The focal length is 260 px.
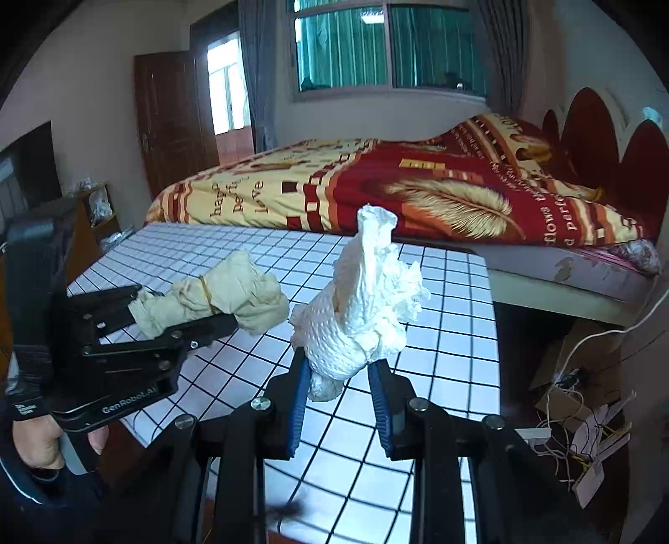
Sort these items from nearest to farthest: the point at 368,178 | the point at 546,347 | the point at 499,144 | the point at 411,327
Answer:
the point at 411,327
the point at 368,178
the point at 546,347
the point at 499,144

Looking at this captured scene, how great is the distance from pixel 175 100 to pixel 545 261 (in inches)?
118.28

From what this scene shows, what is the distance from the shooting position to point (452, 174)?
0.654 meters

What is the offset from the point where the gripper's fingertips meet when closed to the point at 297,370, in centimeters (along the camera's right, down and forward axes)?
(-1.6, -0.5, -3.4)

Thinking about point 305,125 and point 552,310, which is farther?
point 305,125

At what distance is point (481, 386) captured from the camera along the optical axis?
0.242m

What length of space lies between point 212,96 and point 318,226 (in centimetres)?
280.7

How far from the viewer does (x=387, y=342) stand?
0.095 m

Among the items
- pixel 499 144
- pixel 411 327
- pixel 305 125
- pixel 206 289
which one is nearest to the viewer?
pixel 206 289

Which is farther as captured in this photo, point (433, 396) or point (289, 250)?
point (289, 250)

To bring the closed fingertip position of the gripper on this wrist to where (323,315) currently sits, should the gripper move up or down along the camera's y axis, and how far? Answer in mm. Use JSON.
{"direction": "up", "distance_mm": 26}

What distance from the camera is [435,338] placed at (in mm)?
310

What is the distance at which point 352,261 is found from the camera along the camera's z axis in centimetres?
9.3

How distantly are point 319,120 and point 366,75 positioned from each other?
1.817 feet

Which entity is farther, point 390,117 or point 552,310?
point 390,117

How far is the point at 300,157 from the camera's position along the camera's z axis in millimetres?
1041

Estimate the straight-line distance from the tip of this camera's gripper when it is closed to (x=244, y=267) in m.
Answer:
0.090

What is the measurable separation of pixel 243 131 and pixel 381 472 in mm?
3132

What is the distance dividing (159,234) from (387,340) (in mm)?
900

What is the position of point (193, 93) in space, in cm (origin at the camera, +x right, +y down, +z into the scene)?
(-151.0, -205.0, 178.5)

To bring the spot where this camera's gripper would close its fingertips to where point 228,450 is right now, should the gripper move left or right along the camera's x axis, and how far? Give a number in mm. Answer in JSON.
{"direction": "left", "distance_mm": 30}

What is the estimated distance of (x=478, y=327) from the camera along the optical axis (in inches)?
12.40

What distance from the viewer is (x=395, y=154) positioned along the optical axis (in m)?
0.904

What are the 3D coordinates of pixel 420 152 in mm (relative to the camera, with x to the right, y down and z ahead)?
(334, -541, 883)

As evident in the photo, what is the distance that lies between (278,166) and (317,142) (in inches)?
39.70

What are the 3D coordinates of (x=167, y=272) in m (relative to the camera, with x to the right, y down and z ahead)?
(-0.401, -0.039, 0.509)

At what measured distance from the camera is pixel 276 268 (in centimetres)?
48.4
